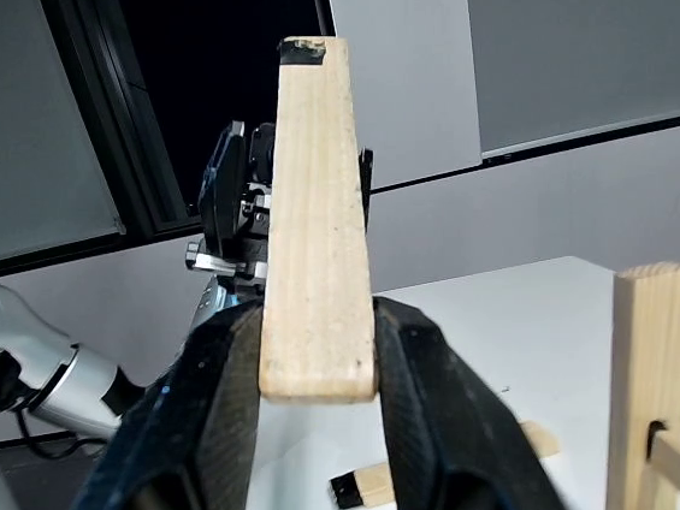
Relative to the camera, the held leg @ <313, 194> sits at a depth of 114 millimetres.
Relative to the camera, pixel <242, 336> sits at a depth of 77 millimetres.
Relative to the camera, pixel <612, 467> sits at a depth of 229 millimetres.
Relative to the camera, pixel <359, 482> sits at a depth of 356 millimetres.
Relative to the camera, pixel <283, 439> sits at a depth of 462 millimetres.
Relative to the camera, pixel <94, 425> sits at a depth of 308 millimetres.
